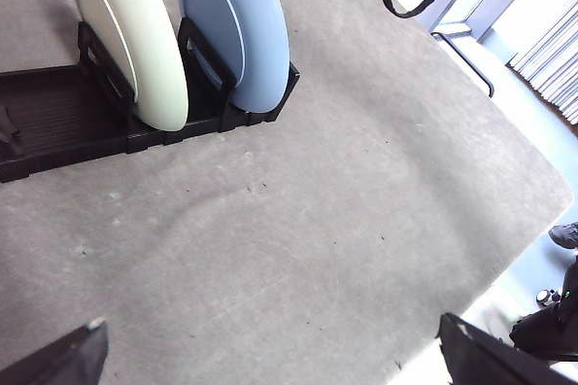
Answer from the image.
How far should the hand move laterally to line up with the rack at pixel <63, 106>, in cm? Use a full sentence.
The horizontal offset in the image from the tool tip to the rack at pixel <63, 106> is 22.0 cm left.
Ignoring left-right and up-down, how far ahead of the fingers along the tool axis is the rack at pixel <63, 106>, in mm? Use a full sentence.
In the pointing direction, the distance still to close between the jaws and the rack at pixel <63, 106> is 369 mm.
